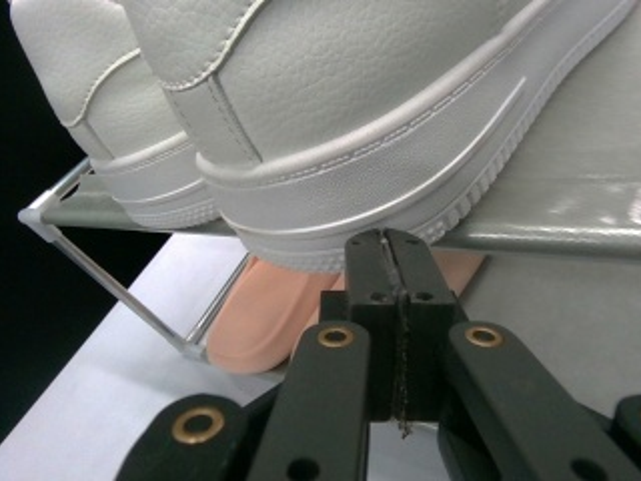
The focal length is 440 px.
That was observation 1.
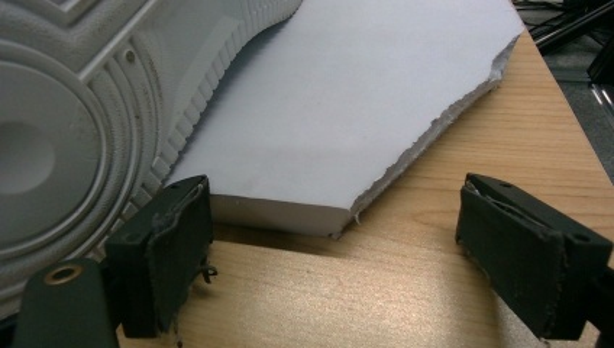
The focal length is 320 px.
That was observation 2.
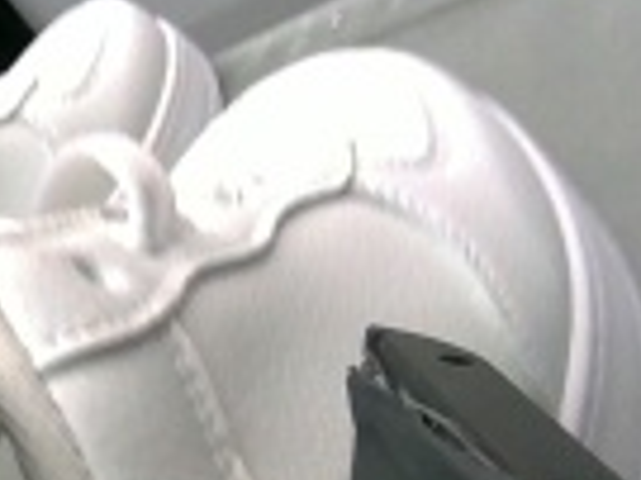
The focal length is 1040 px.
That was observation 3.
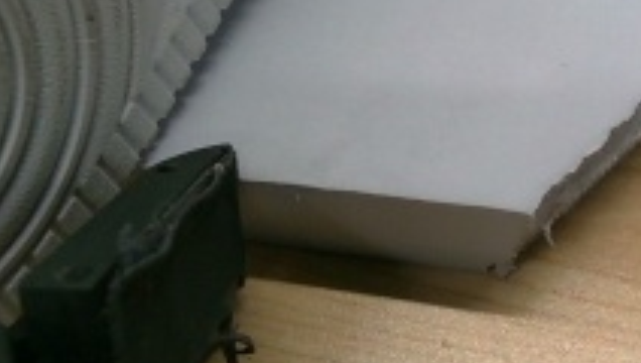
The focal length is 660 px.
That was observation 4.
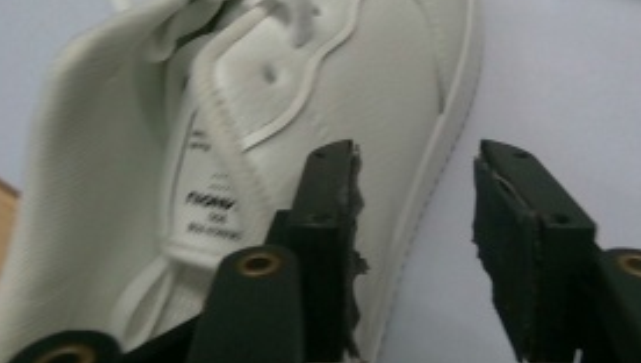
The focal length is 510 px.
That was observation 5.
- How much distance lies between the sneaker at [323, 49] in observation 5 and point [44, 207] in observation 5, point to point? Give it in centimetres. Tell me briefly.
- Straight line: 7.6 cm.
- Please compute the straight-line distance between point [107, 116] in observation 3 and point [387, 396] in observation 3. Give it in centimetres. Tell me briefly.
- Straight line: 23.3 cm.
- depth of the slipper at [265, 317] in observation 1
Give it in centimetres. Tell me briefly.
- The depth is 36.1 cm.
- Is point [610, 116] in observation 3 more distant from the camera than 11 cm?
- Yes.
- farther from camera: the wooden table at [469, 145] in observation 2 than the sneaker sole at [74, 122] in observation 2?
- Yes.
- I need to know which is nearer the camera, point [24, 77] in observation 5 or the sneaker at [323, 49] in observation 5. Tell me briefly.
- Closer: the sneaker at [323, 49] in observation 5
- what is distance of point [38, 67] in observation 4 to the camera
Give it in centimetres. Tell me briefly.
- 8.2 cm or so.
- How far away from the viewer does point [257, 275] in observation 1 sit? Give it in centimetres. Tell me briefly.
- It's 40.6 cm away.
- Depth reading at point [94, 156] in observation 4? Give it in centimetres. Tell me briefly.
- 9.5 cm.
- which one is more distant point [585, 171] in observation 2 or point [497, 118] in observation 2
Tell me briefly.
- Point [497, 118] in observation 2 is deeper.
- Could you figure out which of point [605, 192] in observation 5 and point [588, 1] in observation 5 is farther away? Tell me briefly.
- Point [588, 1] in observation 5, by depth.
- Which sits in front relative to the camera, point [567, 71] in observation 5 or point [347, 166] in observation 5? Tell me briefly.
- point [347, 166] in observation 5
